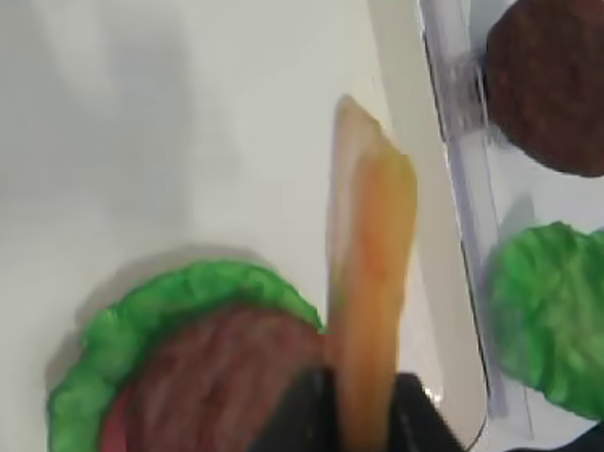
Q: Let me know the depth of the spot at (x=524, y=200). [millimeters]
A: 423 millimeters
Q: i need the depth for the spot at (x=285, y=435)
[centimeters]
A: 9.6 centimeters
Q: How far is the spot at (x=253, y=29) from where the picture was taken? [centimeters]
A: 32.7 centimeters
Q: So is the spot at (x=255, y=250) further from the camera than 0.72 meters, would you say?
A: No
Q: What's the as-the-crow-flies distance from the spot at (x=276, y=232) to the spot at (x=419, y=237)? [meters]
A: 0.080 meters
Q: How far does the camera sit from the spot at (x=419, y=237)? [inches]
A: 15.2 inches
